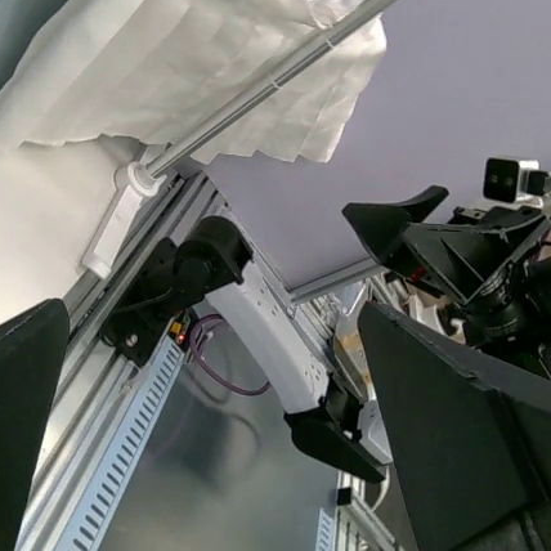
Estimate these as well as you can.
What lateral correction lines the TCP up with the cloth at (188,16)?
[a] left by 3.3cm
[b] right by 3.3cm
a
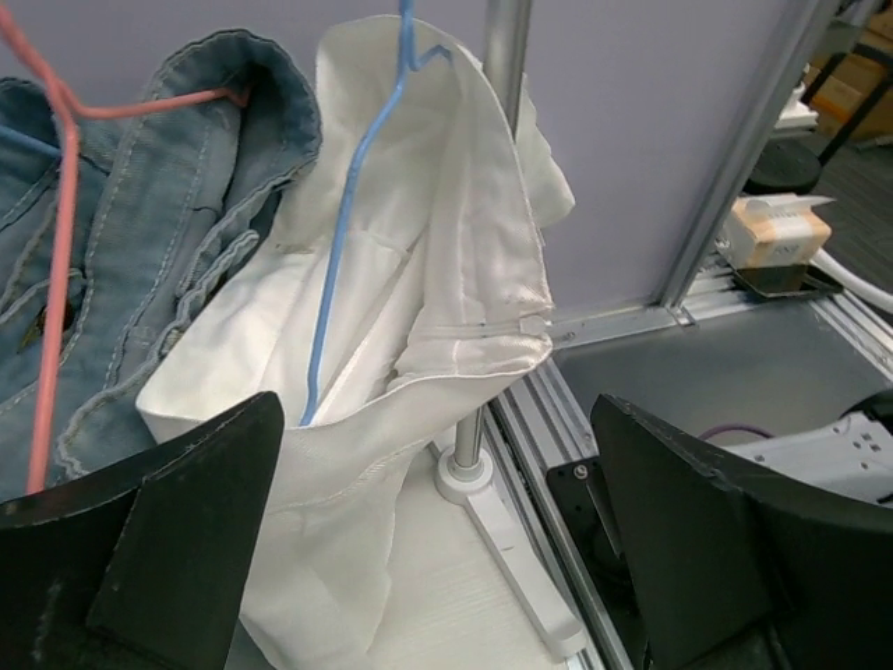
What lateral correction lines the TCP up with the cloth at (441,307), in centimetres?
Left by 0.2cm
